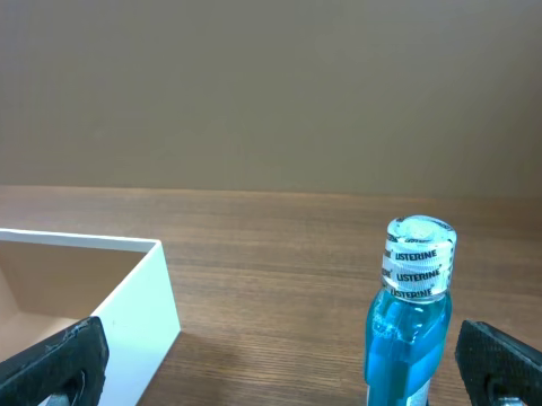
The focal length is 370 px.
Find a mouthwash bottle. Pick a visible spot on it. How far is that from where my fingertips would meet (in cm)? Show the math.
Where the fingertips would meet: at (290, 336), depth ≈ 9.5 cm
Mouthwash bottle: at (399, 337), depth ≈ 16.5 cm
Forward = object depth − fingertip depth = 16.5 − 9.5 = 7.0 cm
Right of the fingertips ≈ 4.9 cm
Down from the fingertips ≈ 2.7 cm
Straight-line distance = √(forward² + right² + down²) = √(7.0² + 4.9² + 2.7²) = 9.0 cm
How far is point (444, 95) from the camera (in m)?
0.531
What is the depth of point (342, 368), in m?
0.308
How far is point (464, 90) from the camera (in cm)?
52.4
